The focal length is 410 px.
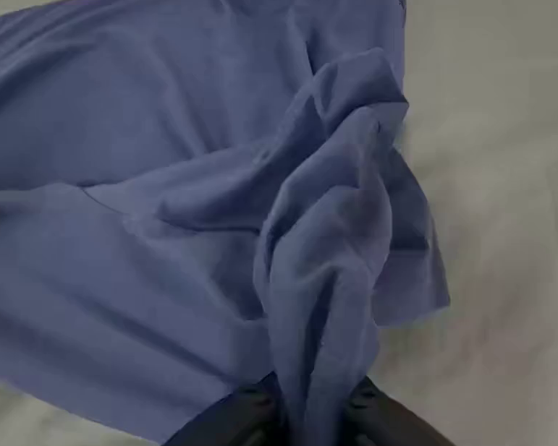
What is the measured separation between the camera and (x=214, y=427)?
3.05 inches

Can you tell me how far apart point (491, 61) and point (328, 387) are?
0.246 meters

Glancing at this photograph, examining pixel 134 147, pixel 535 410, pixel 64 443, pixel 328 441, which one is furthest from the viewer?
pixel 134 147

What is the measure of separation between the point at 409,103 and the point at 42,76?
0.921 feet

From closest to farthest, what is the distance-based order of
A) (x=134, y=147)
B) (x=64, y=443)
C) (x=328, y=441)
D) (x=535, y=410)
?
(x=328, y=441), (x=535, y=410), (x=64, y=443), (x=134, y=147)

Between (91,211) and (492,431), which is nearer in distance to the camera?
(492,431)

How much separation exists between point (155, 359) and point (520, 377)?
172 millimetres

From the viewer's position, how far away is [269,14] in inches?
10.54

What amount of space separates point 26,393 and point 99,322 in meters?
0.071

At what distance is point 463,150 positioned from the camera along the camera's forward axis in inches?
8.54

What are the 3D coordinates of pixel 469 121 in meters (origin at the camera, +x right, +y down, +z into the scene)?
(0.114, -0.060, 0.224)

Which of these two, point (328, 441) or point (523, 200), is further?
point (523, 200)

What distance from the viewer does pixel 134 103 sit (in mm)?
263

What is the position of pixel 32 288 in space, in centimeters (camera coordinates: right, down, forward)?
(-14.3, 3.9, 21.1)

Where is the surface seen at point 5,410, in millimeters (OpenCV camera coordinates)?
(-166, 114, 199)

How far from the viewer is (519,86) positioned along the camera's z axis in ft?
0.747

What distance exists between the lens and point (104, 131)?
0.260 meters

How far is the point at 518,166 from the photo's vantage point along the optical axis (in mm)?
205

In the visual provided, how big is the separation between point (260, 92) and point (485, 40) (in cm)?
16.8

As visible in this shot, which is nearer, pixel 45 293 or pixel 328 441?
pixel 328 441

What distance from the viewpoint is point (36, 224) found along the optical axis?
0.228 m

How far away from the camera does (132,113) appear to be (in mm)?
260

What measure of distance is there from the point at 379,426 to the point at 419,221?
136mm
